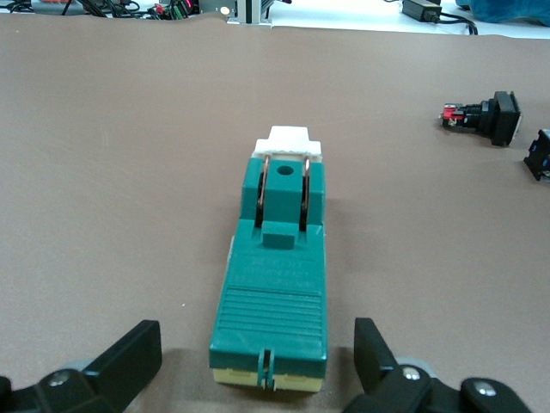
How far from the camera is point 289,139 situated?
7.68 inches

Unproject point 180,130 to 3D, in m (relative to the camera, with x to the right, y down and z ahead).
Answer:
(-0.087, -0.072, 0.299)

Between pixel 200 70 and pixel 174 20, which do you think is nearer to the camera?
pixel 200 70

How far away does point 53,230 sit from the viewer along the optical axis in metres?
0.198

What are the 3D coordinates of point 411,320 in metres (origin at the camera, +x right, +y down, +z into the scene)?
(0.066, 0.054, 0.163)

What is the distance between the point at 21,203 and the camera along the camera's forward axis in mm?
215

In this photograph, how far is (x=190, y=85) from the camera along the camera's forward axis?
0.379 meters

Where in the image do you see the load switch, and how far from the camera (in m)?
[272,284], 0.139 m

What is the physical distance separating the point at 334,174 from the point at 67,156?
0.686 ft

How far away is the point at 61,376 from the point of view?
106 millimetres

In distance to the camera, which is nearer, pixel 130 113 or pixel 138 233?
pixel 138 233

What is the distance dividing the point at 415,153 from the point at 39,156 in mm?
305

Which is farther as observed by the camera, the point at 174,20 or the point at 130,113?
the point at 174,20

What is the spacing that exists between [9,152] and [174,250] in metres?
0.181

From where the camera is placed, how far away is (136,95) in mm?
352

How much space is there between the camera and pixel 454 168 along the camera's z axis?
0.270m

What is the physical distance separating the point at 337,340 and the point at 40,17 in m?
0.747

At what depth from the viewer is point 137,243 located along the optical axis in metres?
0.194
